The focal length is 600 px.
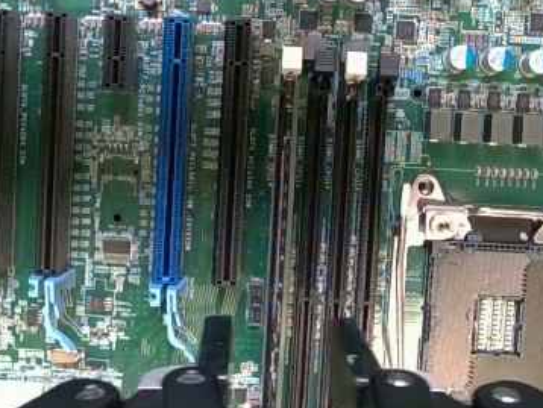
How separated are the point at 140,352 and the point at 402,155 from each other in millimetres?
116

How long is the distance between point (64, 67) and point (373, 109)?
10.7 centimetres

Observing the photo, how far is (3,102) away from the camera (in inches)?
7.82

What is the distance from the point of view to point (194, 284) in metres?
0.214

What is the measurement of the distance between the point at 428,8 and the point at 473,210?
71mm

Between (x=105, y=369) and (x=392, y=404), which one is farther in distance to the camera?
(x=105, y=369)

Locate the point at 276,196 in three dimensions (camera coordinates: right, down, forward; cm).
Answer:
(0.2, -0.3, 20.9)

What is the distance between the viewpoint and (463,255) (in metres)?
0.213

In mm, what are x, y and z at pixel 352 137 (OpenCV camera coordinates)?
(28, -23, 207)

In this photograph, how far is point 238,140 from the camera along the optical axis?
205 mm

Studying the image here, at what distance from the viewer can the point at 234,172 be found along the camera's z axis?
0.206 m

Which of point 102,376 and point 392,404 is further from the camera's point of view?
point 102,376

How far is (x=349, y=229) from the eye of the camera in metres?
0.210

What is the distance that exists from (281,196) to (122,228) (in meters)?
0.058

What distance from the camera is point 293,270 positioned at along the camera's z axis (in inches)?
8.34

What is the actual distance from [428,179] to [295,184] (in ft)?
0.153

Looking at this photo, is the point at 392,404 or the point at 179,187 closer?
the point at 392,404

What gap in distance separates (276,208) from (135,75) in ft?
0.224

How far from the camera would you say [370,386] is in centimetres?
11.5

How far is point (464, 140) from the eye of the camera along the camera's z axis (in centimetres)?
20.7

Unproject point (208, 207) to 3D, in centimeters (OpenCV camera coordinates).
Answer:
(-2.2, 0.1, 21.1)
